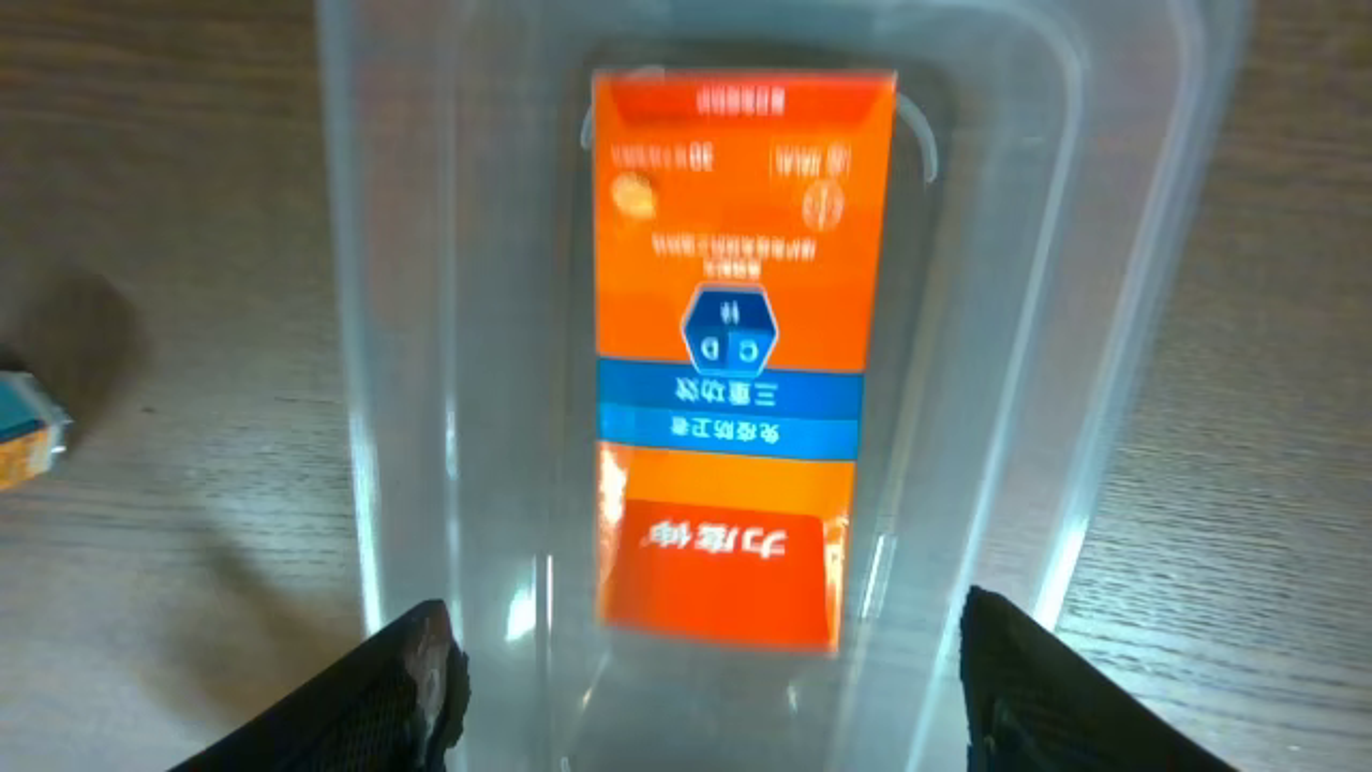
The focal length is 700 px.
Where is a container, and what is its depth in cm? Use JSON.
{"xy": [1064, 93], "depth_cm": 18.5}
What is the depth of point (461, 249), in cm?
22.3
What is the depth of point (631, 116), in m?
0.16
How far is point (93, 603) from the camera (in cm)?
29.4
